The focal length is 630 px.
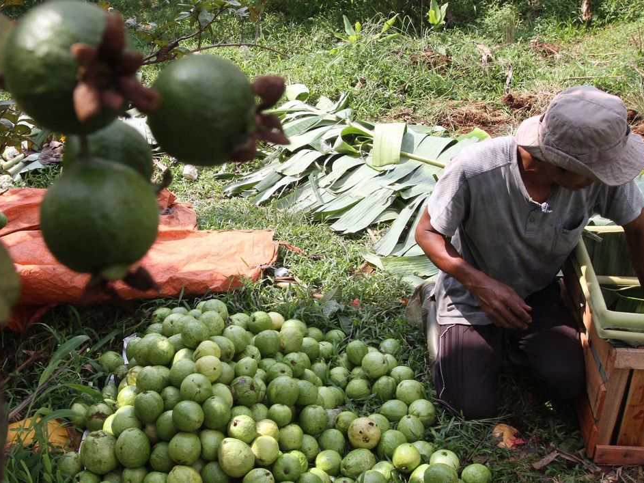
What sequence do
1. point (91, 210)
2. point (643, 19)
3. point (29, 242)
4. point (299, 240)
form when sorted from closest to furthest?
point (91, 210), point (29, 242), point (299, 240), point (643, 19)

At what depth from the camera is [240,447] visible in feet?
7.46

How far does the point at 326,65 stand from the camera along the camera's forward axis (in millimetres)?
6306

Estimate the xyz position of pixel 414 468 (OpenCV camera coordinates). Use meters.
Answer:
(0.36, 0.88, 2.45)

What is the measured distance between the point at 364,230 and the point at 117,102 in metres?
3.73

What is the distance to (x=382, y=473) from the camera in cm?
237

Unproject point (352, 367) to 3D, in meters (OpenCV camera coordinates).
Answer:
(0.15, 0.61, 3.05)

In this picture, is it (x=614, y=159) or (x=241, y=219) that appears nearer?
(x=614, y=159)

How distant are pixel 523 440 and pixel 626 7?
5841mm

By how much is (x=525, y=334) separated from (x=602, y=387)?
0.56 m

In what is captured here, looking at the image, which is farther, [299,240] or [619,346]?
[299,240]

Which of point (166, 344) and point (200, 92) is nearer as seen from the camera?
point (200, 92)

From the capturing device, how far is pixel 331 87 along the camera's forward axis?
5902mm

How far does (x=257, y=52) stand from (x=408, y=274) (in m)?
3.99

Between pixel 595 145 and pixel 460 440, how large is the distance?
1341 mm

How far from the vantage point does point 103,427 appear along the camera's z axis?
2477mm

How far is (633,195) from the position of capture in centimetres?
273

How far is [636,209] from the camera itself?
2.74 meters

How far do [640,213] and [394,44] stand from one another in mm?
4251

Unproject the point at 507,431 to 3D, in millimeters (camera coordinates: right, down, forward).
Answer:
(815, 833, 2743)

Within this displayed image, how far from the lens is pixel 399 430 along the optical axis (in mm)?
2660

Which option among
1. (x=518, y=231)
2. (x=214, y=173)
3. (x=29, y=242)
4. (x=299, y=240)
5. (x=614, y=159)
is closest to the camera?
(x=614, y=159)

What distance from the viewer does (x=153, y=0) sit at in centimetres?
890
